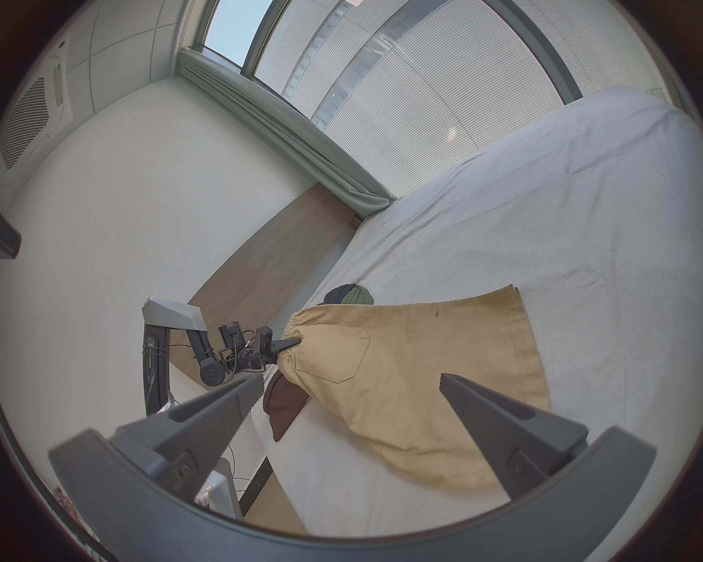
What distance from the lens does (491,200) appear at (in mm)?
420

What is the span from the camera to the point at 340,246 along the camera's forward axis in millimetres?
1317

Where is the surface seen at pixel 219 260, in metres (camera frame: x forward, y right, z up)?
(0.893, -0.703, 0.116)

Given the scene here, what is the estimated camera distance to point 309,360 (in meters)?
0.332

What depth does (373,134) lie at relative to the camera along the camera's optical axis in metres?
1.048

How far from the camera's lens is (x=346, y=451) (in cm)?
25.5

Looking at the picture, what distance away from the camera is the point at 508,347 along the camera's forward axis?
7.54 inches

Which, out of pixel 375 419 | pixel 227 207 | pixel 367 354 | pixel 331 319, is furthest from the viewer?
pixel 227 207

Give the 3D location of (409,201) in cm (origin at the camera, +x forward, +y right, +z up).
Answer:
(96.9, 32.2, 44.1)

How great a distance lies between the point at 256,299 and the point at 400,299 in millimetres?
774

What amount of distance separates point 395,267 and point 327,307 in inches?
11.11

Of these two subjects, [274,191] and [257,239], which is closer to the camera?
[257,239]

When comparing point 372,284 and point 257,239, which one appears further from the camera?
point 257,239

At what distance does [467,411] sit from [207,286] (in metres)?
1.067

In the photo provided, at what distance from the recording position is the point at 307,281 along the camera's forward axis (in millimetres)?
1118

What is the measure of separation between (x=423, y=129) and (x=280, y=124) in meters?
0.957

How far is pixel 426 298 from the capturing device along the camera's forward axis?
0.390 metres

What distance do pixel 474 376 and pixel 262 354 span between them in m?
0.368

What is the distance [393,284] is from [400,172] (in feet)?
3.328

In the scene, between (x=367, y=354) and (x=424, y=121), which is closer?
(x=367, y=354)

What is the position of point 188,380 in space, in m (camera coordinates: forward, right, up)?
(0.615, -0.713, -0.436)

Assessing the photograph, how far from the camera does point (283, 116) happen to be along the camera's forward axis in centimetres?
99.2

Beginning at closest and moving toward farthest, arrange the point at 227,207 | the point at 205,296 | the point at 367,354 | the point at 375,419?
the point at 375,419
the point at 367,354
the point at 205,296
the point at 227,207
